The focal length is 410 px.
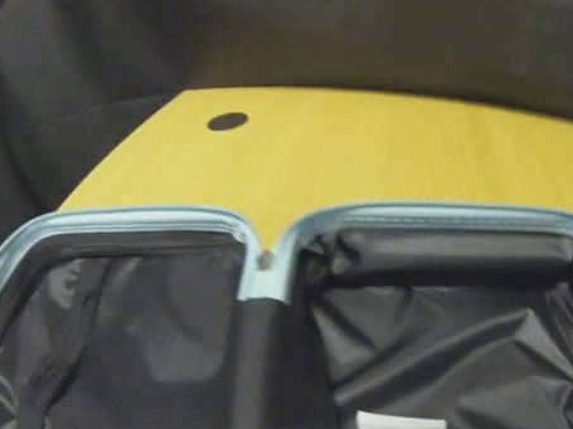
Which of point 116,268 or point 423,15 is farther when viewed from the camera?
point 423,15

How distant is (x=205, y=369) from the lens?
7.85 inches

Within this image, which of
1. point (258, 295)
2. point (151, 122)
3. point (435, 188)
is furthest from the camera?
point (151, 122)

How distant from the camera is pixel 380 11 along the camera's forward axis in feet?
1.582

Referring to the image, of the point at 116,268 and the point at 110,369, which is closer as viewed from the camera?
the point at 110,369

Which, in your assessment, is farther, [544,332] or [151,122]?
[151,122]

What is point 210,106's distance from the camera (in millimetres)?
602

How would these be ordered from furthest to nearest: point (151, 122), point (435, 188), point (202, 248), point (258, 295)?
1. point (151, 122)
2. point (435, 188)
3. point (202, 248)
4. point (258, 295)

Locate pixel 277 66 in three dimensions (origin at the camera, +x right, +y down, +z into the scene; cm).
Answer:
(-3.2, -25.5, 58.5)

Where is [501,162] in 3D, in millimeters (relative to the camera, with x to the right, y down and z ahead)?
(246, -77, 423)

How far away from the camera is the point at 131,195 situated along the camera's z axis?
43.3cm

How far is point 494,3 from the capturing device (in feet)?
1.393

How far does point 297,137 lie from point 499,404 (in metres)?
0.399

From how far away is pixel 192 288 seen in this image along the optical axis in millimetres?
244

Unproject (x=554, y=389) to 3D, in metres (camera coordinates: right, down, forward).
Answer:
(0.161, 0.124, 0.187)

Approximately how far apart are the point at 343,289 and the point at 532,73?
0.477 m

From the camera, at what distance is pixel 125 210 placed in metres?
0.282

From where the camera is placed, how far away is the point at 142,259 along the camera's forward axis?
0.906 ft

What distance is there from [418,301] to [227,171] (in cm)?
27.2

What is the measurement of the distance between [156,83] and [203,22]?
5.80 inches

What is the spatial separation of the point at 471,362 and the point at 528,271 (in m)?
0.089

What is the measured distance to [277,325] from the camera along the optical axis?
0.627 ft

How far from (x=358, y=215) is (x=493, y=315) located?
0.121 meters
